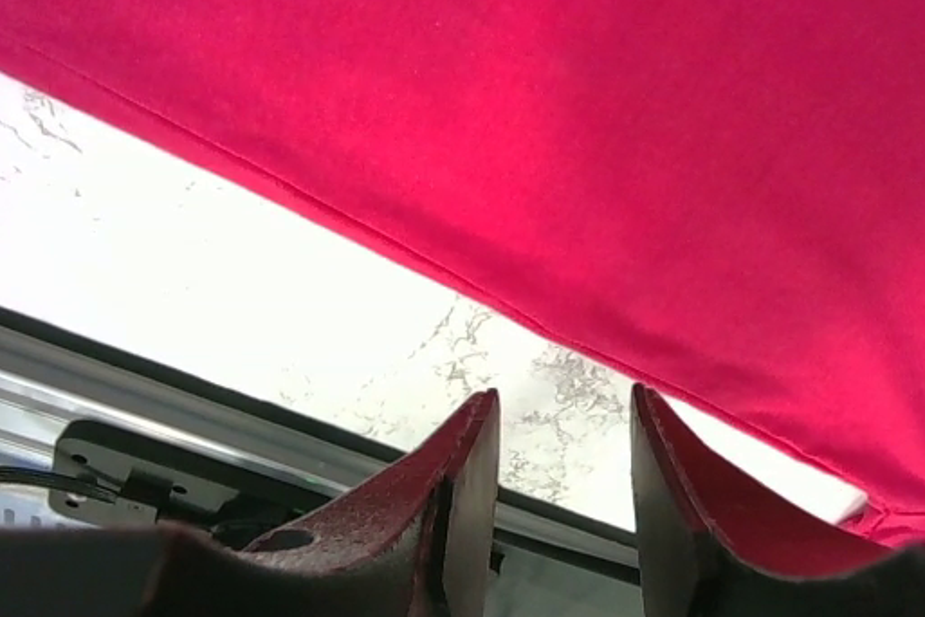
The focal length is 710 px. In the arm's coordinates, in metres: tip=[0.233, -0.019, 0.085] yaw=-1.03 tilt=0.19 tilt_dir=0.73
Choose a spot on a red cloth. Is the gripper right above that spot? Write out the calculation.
Red cloth: pixel (785, 148)
Spot straight below the gripper: (572, 211)
Gap right in the picture ≈ 0.058 m
Gap up in the picture ≈ 0.021 m
Picture right, in the arm's axes = (cos(yaw), sin(yaw)) = (cos(-1.03), sin(-1.03)) = (0.515, -0.857)
Picture up, in the arm's axes = (-sin(yaw), cos(yaw)) = (0.857, 0.515)
Move = gap right × picture right + gap up × picture up = 0.058 × (0.515, -0.857) + 0.021 × (0.857, 0.515) = (0.048, -0.039) m
Target = tip + move = (0.233, -0.019) + (0.048, -0.039) = (0.281, -0.058) m
Length of the move = √(0.048² + (-0.039)²) = 0.062 m
Lined up (within 0.02 m)? 0.062 ≥ 0.02, so no
